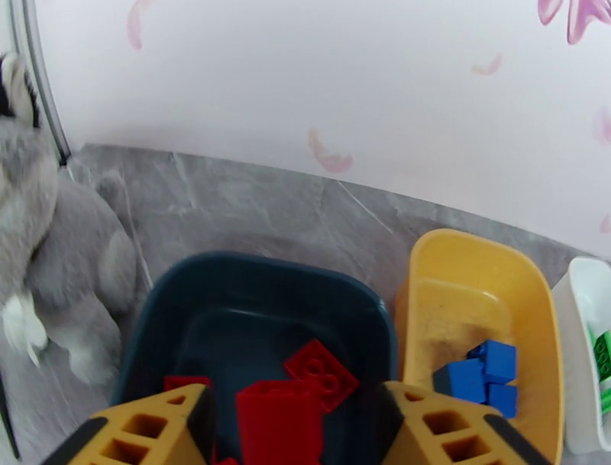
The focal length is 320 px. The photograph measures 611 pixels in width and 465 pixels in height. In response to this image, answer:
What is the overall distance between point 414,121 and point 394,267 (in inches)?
5.94

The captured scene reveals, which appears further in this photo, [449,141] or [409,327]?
[449,141]

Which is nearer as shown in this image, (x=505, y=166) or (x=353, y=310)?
(x=353, y=310)

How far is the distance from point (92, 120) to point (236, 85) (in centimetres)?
22.2

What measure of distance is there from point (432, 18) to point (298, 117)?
17.6 cm

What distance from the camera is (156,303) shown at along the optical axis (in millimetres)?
191

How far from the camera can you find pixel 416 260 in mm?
232

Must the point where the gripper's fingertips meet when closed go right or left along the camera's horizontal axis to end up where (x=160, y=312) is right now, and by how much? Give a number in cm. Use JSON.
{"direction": "left", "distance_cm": 9.3}

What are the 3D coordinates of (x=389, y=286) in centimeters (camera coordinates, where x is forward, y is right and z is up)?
(29.3, 8.8, -4.4)

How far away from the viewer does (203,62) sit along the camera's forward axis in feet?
0.920

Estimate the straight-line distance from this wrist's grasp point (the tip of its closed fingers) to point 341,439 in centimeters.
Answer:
15.2

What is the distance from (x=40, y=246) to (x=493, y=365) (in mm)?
339

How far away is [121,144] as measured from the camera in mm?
374

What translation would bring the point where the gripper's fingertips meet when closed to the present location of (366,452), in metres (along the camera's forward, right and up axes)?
(0.076, 0.042, -0.086)

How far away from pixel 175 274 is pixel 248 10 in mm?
238

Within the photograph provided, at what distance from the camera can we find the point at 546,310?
22.1 cm

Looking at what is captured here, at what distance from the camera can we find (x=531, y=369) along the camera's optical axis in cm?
21.3

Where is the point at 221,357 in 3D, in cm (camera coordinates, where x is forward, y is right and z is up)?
(23.1, -5.8, -9.0)

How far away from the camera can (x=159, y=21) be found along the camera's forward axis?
0.241 metres

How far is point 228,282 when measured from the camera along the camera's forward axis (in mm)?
233

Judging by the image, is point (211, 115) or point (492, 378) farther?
point (211, 115)

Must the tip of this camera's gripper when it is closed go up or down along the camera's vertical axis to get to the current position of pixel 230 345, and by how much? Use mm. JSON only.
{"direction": "down", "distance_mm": 34}

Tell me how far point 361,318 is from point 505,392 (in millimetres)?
163

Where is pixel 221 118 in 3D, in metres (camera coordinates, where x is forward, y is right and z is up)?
(0.333, -0.084, 0.135)

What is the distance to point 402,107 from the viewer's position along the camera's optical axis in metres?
0.290
